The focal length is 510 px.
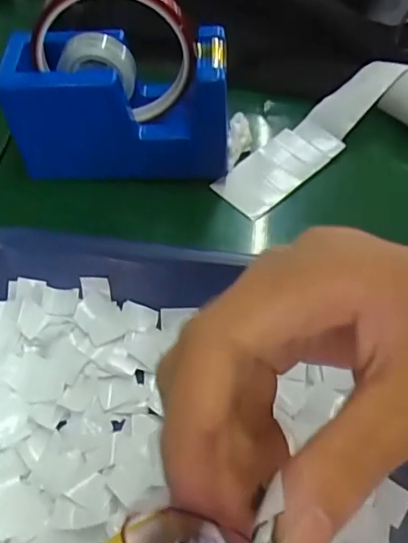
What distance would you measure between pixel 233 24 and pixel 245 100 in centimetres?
5.6

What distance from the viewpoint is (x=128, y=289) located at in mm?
271

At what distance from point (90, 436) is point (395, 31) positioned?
1.117 ft

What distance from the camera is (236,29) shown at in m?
0.368

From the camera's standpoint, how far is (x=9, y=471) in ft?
0.736

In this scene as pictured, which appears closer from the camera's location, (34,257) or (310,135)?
(34,257)

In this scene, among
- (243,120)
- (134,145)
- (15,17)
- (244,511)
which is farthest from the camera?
(15,17)

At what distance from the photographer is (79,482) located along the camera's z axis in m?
0.223

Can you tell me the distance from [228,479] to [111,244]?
0.158 meters

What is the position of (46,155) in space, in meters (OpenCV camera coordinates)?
(-0.098, -0.073, 0.312)

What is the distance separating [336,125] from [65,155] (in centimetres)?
18.3

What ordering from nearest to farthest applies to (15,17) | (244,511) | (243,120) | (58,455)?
(244,511) → (58,455) → (243,120) → (15,17)

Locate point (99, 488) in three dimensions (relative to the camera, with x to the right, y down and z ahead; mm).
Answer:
(-45, 93, 220)

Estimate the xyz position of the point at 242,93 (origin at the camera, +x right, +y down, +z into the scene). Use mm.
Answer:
(29, -138, 391)

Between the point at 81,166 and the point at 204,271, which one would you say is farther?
the point at 81,166

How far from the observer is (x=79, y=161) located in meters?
0.316

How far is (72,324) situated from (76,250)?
3.9 centimetres

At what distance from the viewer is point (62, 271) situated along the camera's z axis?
0.881 feet

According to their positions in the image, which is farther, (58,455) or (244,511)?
(58,455)

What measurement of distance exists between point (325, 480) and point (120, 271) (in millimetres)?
170

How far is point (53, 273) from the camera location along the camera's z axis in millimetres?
269

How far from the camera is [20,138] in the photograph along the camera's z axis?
0.988 ft

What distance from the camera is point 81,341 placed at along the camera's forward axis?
26.3cm
